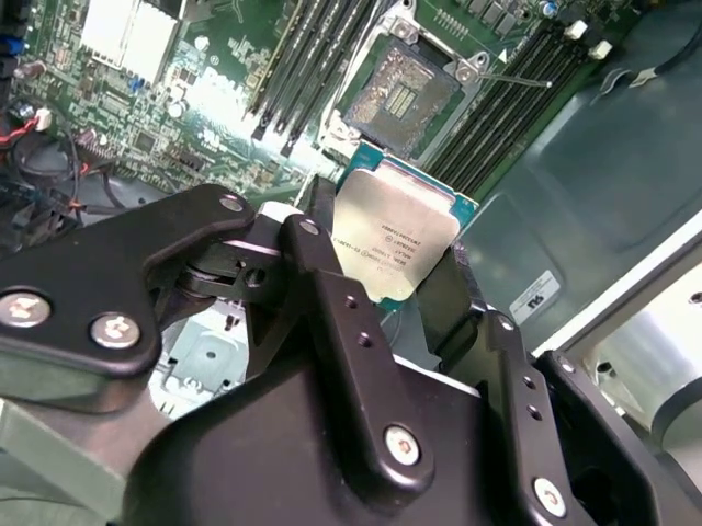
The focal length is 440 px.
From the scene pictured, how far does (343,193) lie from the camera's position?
13.7 centimetres

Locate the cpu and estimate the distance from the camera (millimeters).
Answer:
[397,235], 145 millimeters

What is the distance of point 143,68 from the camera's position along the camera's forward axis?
261 millimetres

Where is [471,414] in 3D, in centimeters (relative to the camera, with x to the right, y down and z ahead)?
(2.4, 3.1, 8.7)

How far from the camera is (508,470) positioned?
2.79 inches

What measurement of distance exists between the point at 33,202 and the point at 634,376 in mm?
456

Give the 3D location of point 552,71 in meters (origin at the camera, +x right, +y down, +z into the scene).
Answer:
(0.125, -0.116, 0.265)

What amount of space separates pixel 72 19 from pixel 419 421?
0.995ft

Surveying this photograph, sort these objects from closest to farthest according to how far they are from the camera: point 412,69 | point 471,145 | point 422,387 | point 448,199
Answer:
point 422,387 → point 448,199 → point 412,69 → point 471,145

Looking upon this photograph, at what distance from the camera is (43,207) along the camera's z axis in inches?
10.46

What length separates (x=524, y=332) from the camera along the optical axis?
0.711 ft

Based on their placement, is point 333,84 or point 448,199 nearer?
point 448,199

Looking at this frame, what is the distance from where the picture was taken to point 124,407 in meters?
0.062

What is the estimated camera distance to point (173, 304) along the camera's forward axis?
0.098 m

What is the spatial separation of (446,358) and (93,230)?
3.80 inches

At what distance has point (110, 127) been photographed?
0.287 meters

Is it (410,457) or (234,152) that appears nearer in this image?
(410,457)

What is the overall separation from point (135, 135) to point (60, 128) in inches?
1.95
